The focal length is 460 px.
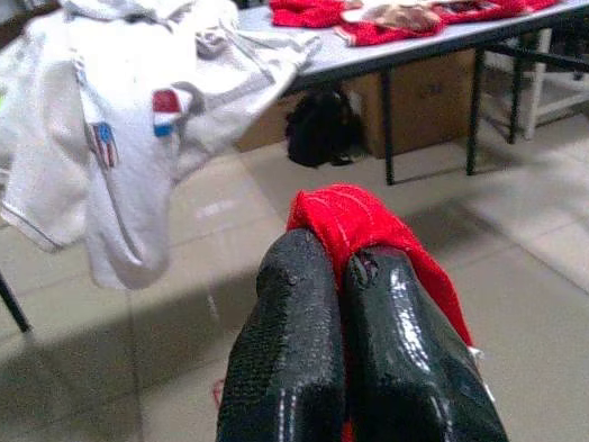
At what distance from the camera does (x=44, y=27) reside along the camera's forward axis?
53.7 centimetres

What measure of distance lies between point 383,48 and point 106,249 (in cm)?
45.7

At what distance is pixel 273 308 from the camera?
6.7cm

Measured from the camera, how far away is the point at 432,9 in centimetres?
73.6

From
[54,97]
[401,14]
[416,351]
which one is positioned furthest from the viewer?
[401,14]

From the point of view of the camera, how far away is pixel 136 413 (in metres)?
1.021

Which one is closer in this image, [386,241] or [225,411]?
[225,411]

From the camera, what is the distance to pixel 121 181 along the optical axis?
1.636 ft

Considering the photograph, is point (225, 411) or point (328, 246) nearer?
point (225, 411)

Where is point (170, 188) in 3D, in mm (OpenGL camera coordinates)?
(-142, 37, -531)

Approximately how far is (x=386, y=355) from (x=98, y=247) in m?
0.531

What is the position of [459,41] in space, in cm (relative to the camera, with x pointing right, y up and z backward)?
(23.9, 26.0, -65.7)

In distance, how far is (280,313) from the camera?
6.6cm

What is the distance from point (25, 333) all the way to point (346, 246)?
1.427m

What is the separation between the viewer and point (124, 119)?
0.486 m

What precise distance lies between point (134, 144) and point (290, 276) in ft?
1.507

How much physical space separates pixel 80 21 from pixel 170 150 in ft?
0.647

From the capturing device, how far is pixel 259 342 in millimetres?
64

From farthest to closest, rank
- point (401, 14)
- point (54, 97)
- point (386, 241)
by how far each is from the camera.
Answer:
point (401, 14) → point (54, 97) → point (386, 241)

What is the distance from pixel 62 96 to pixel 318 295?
518mm

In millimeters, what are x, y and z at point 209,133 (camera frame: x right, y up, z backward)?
(-99, 102, -540)

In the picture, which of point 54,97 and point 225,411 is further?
point 54,97

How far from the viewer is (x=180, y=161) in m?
0.533
